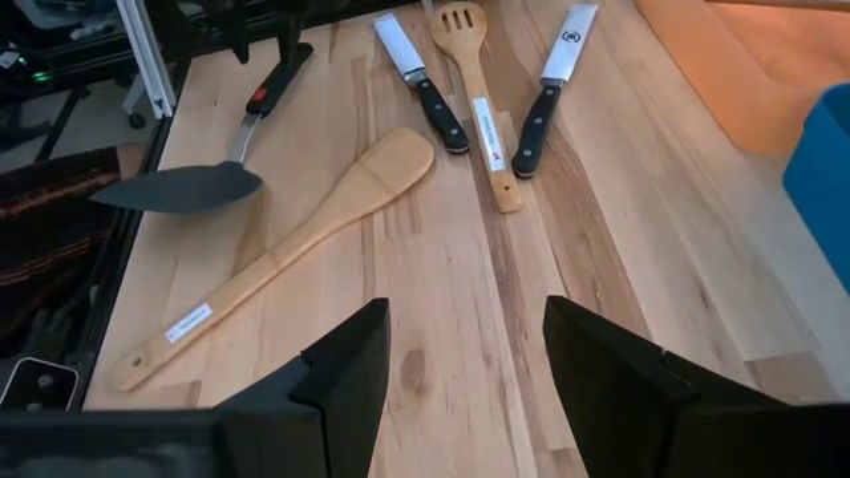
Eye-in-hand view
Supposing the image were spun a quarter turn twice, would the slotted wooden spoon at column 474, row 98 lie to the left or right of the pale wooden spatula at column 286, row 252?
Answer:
left
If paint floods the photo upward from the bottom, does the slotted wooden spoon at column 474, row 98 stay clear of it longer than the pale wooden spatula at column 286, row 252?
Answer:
yes
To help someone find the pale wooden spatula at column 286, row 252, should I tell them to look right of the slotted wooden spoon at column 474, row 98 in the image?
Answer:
no
